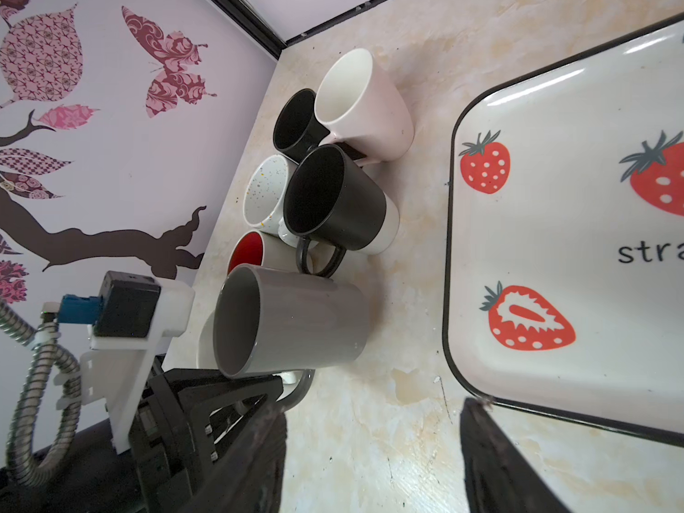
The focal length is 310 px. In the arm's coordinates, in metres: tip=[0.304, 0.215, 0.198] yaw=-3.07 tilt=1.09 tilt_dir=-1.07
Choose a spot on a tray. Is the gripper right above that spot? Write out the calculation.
Tray: pixel (562, 122)
Spot straight below the gripper: (517, 410)
Error right in the image ~ 0.080 m
Error up in the image ~ 0.205 m
Image right, in the arm's axes = (cos(yaw), sin(yaw)) = (cos(-3.07), sin(-3.07)) = (-0.997, -0.072)
Image up, in the arm's axes = (-sin(yaw), cos(yaw)) = (0.072, -0.997)
Move = error right * image right + error up * image up = 0.080 * (-0.997, -0.072) + 0.205 * (0.072, -0.997) = (-0.065, -0.210) m
Goal = tip + move = (0.304, 0.215) + (-0.065, -0.210) = (0.239, 0.005) m
Distance to move = sqrt((-0.065)**2 + (-0.210)**2) = 0.220 m
Lined up (within 0.02 m)? 0.220 >= 0.02, so no
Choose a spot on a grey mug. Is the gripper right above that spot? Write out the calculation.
Grey mug: pixel (290, 322)
Spot straight below the gripper: (517, 410)
Error right in the image ~ -0.123 m
Error up in the image ~ 0.056 m
Image right, in the arm's axes = (cos(yaw), sin(yaw)) = (cos(-3.07), sin(-3.07)) = (-0.997, -0.072)
Image up, in the arm's axes = (-sin(yaw), cos(yaw)) = (0.072, -0.997)
Move = error right * image right + error up * image up = -0.123 * (-0.997, -0.072) + 0.056 * (0.072, -0.997) = (0.127, -0.047) m
Goal = tip + move = (0.304, 0.215) + (0.127, -0.047) = (0.431, 0.168) m
Distance to move = sqrt(0.127**2 + (-0.047)**2) = 0.135 m
Lined up (within 0.02 m)? 0.135 >= 0.02, so no
